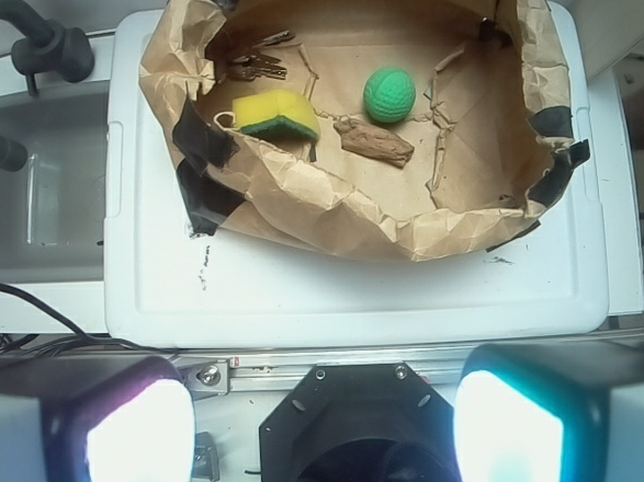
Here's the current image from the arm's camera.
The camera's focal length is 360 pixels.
(1) So how far is the white tray @ (x=342, y=300) from the green sponge @ (x=278, y=113)?
[a] 19 millimetres [b] 39 millimetres [c] 151 millimetres [d] 76 millimetres
Solution: c
(2) How much distance separates the camera from the spot at (x=4, y=249)?
[a] 306 millimetres [b] 175 millimetres
Solution: a
(3) dist the spot at (x=4, y=249) to the spot at (x=382, y=93)?
[a] 359 millimetres [b] 217 millimetres
Solution: a
(4) What distance is the white tray @ (x=342, y=300) from the camera at?
[a] 150 millimetres [b] 289 millimetres [c] 559 millimetres [d] 78 millimetres
Solution: b
(5) Distance between the spot at (x=592, y=37) and the spot at (x=47, y=23) please
[a] 464 millimetres [b] 799 millimetres
Solution: a
(6) What distance is there between the spot at (x=553, y=309) and the spot at (x=387, y=118)?
[a] 203 millimetres [b] 113 millimetres [c] 63 millimetres
Solution: a
